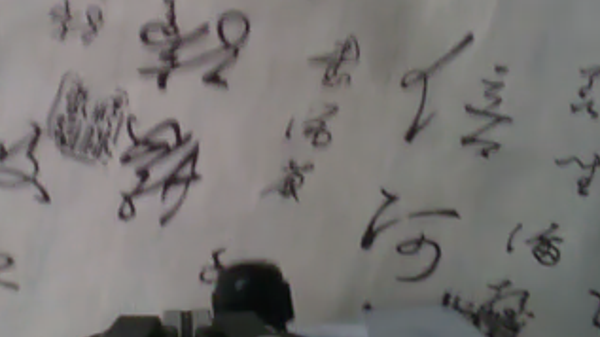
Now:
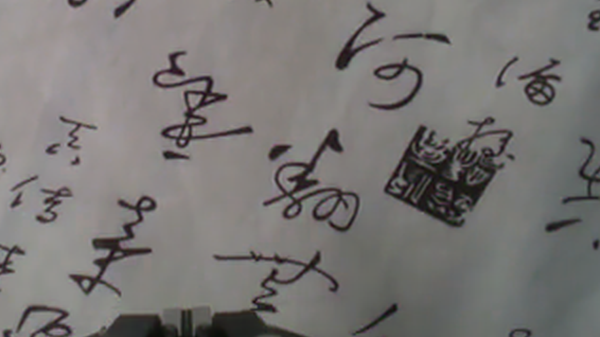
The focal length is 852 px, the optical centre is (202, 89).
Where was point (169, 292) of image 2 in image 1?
out of view
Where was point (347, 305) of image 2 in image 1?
out of view
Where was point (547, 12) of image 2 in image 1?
[539, 183]
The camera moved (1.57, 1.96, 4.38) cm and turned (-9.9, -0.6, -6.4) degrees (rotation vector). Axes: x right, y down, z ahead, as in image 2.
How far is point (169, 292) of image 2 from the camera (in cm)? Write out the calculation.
Match in image 1: out of view, so can't triangulate
Depth by eye ≈ 32.1 cm
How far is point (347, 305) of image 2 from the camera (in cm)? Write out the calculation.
Match in image 1: out of view, so can't triangulate
Depth by eye ≈ 32.0 cm
